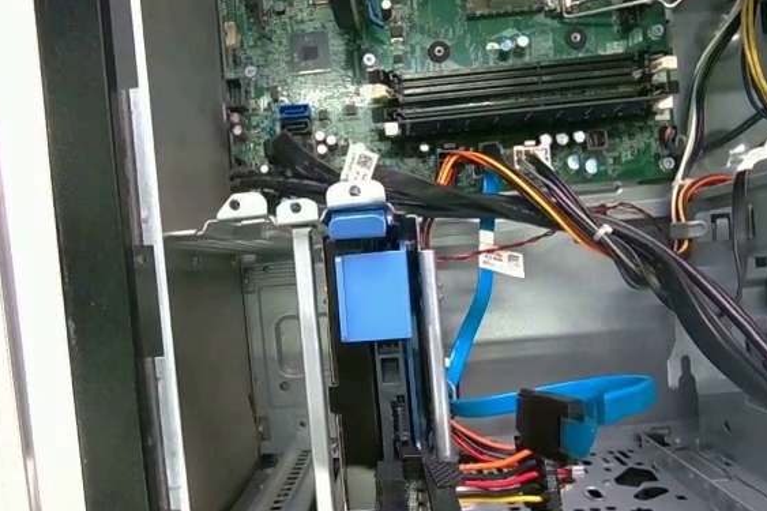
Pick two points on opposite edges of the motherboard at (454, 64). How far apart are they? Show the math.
Physical span ≈ 24.0 cm
Opposite edges: (224, 64), (675, 64)
Span in pixels = 675 - 224 = 451 px
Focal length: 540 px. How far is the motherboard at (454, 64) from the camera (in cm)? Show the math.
Depth = focal length * physical span / span in pixels = 540 * 24.0 / 451 = 28.7 cm
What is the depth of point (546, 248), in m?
0.315
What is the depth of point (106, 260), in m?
0.147
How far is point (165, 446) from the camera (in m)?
0.154
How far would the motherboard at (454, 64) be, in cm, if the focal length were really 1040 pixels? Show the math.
Depth = focal length * physical span / span in pixels = 1040 * 24.0 / 451 = 55.3 cm
